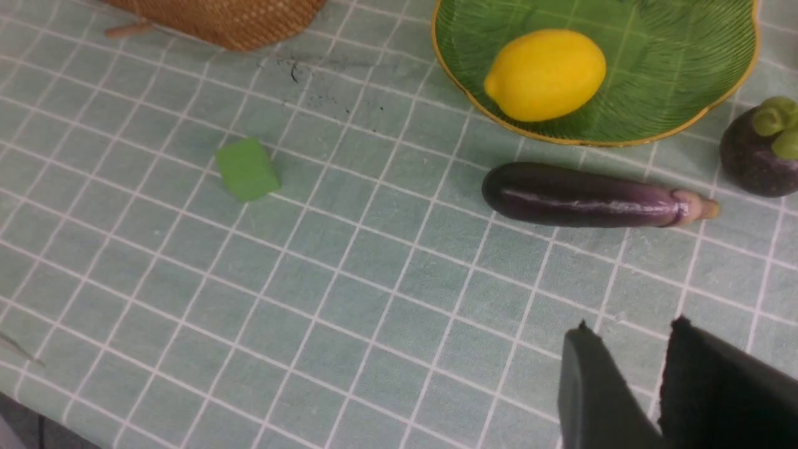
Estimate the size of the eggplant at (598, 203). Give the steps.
True span ≈ 15.1 cm
Opposite edges: (482, 183), (692, 221)
Span in pixels = √((692 - 482)² + (221 - 183)²) = 213 px
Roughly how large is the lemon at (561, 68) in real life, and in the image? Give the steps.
True span ≈ 8.4 cm
Opposite edges: (488, 95), (602, 54)
Span in pixels = √((602 - 488)² + (95 - 54)²) = 121 px
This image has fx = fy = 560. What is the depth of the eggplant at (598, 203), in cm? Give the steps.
Distance from the camera = focal length × true span / span in pixels = 560 × 15.1 / 213 = 39.7 cm
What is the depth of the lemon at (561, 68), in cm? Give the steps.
Distance from the camera = focal length × true span / span in pixels = 560 × 8.4 / 121 = 38.9 cm
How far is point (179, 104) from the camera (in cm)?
51.2
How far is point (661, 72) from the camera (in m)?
0.465
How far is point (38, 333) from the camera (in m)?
0.450
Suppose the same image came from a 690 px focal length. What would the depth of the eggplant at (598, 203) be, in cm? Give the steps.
Distance from the camera = focal length × true span / span in pixels = 690 × 15.1 / 213 = 48.9 cm
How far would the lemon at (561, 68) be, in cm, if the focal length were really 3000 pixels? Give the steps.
Distance from the camera = focal length × true span / span in pixels = 3000 × 8.4 / 121 = 208.3 cm
